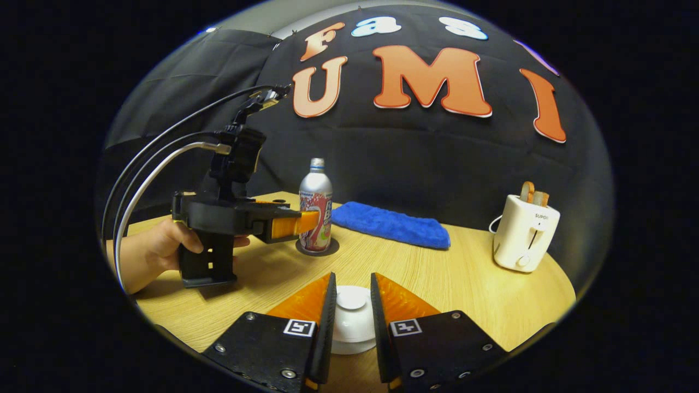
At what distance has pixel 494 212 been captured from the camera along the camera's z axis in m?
0.42

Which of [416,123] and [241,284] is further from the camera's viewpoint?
[416,123]

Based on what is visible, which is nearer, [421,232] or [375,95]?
[421,232]

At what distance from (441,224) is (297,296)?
0.56m

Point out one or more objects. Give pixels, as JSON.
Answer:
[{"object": "white domed teacup lid", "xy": [351, 302]}]

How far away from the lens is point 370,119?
549 mm

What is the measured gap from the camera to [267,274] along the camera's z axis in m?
0.25

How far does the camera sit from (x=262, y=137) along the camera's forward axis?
19.1 cm

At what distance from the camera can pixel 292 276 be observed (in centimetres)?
26.3

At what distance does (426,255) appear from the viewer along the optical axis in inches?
14.30

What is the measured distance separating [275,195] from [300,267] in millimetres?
599

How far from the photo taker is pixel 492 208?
42.4 centimetres

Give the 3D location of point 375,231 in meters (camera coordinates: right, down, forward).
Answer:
(0.066, 0.096, 0.472)

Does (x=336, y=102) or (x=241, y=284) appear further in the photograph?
(x=336, y=102)

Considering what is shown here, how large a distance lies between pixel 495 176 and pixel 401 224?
0.34 m

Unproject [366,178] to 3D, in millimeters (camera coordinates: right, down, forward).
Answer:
(53, -93, 628)

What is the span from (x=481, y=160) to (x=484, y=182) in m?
0.08

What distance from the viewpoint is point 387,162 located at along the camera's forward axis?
569mm
